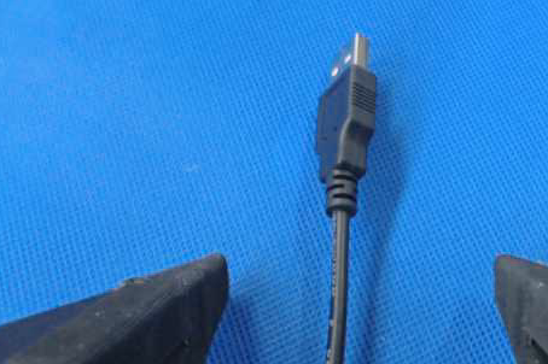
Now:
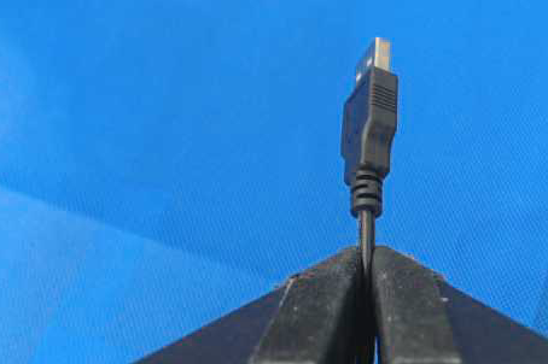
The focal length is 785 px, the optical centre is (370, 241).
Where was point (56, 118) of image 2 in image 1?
out of view
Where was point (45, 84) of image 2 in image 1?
out of view
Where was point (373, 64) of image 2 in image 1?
moved
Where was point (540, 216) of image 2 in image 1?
out of view
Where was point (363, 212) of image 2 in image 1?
moved
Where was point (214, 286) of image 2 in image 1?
out of view
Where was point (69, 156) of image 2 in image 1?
out of view
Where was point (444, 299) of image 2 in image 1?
on the gripper
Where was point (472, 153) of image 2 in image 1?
out of view
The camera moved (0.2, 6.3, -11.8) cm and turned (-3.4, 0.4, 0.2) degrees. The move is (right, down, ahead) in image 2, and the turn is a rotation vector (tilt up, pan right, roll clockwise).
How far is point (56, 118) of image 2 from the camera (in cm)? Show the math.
In image 1: out of view, so can't triangulate
Estimated depth ≈ 27.5 cm
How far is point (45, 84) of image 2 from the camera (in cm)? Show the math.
In image 1: out of view, so can't triangulate
Estimated depth ≈ 28.1 cm
